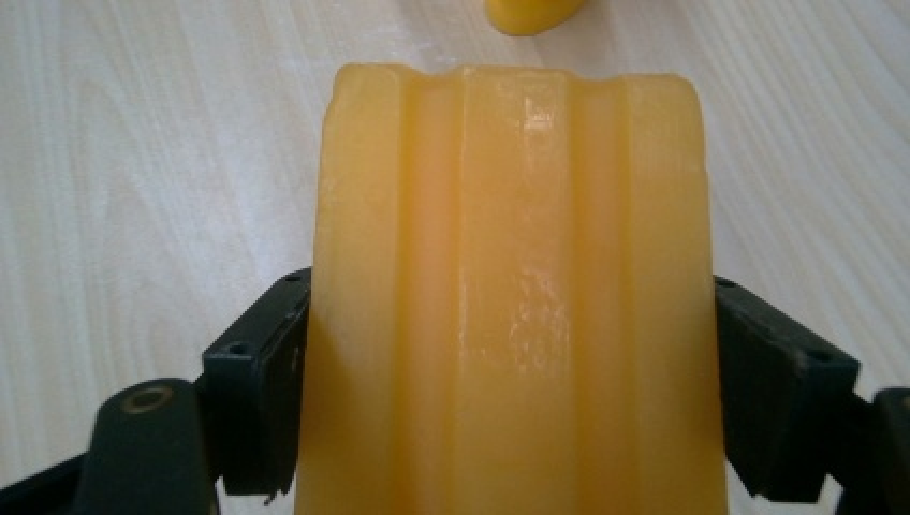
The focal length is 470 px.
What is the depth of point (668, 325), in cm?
7.8
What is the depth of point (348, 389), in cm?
7.6
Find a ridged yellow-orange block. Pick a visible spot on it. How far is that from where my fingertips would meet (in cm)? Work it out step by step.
Where the fingertips would meet: at (491, 284), depth ≈ 11.2 cm
Ridged yellow-orange block: at (509, 389), depth ≈ 7.5 cm
Forward = object depth − fingertip depth = 7.5 − 11.2 = -3.7 cm
Right of the fingertips ≈ 0.0 cm
Down from the fingertips ≈ 1.5 cm
Straight-line distance = √(forward² + right² + down²) = √((-3.7)² + 0.0² + 1.5²) = 4.0 cm
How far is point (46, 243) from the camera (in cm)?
16.0
